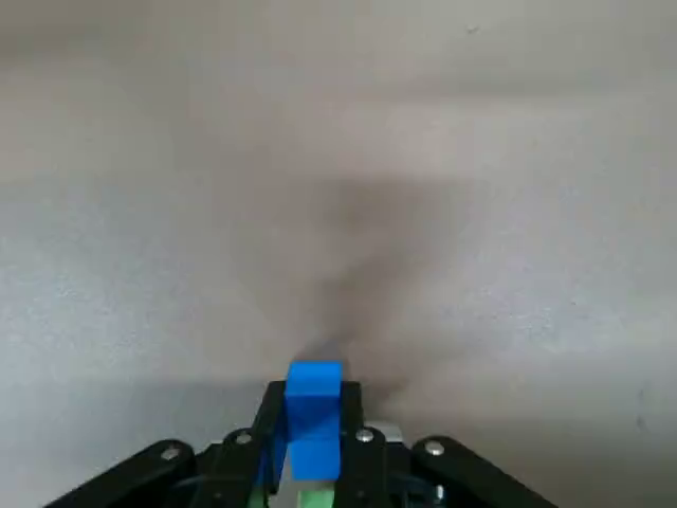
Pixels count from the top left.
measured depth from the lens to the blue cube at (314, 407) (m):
0.13
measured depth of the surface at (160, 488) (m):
0.10
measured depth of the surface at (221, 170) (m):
0.14
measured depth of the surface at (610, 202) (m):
0.13
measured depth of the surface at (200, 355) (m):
0.16
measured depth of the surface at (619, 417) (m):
0.16
